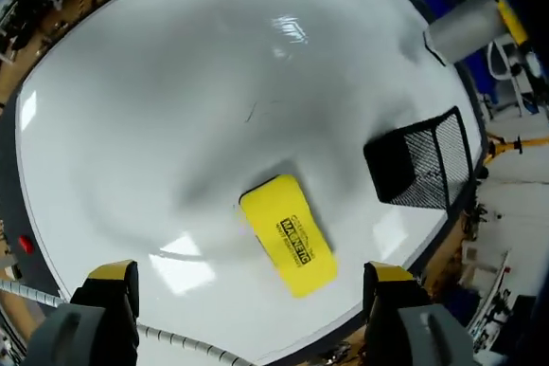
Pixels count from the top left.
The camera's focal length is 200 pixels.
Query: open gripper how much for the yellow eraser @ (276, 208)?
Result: 46 mm
